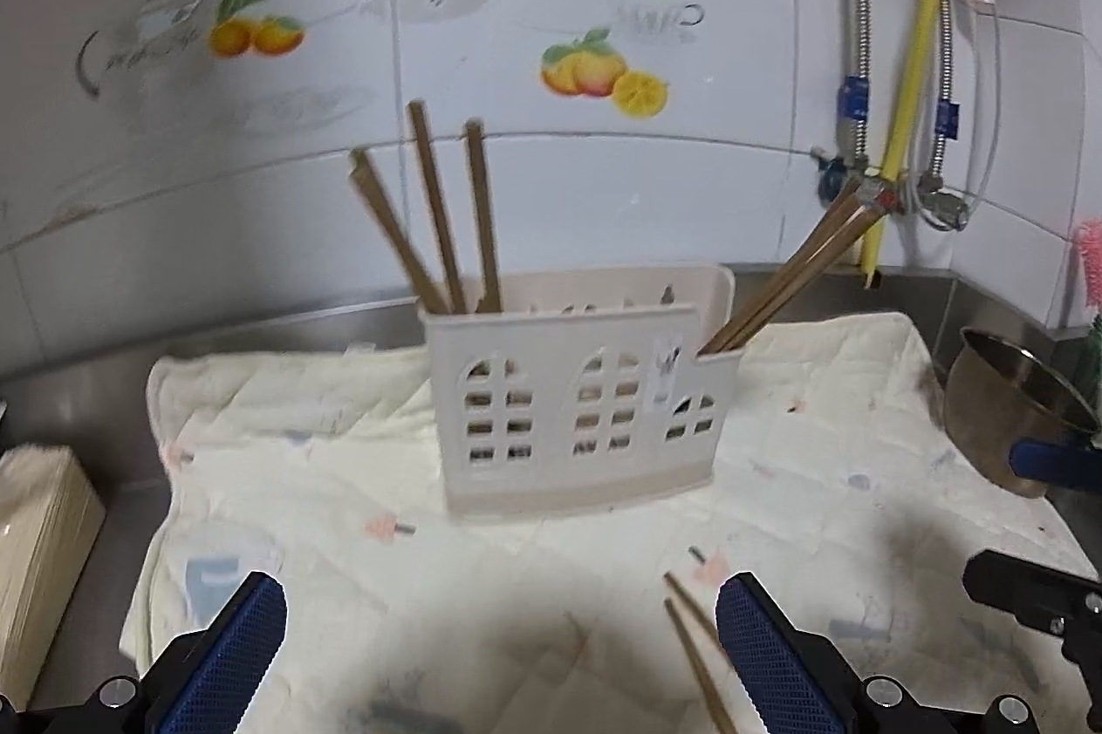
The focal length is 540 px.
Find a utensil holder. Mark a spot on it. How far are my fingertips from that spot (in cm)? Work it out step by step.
Where the fingertips would meet: at (499, 566), depth ~ 13.1 cm
Utensil holder: at (571, 400), depth ~ 29.7 cm
Forward = object depth - fingertip depth = 29.7 - 13.1 = 16.6 cm
Right of the fingertips ~ 3.9 cm
Down from the fingertips ~ -4.9 cm
Total distance = sqrt(forward**2 + right**2 + down**2) = sqrt(16.6**2 + 3.9**2 + (-4.9)**2) = 17.7 cm
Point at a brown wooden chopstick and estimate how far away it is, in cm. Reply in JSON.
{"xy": [362, 172], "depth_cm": 19.4}
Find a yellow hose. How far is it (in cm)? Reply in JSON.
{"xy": [895, 148], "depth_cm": 36.6}
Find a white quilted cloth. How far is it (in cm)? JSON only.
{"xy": [474, 695], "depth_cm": 24.3}
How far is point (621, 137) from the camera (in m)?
0.353
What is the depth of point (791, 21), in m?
0.306
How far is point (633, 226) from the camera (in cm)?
39.6
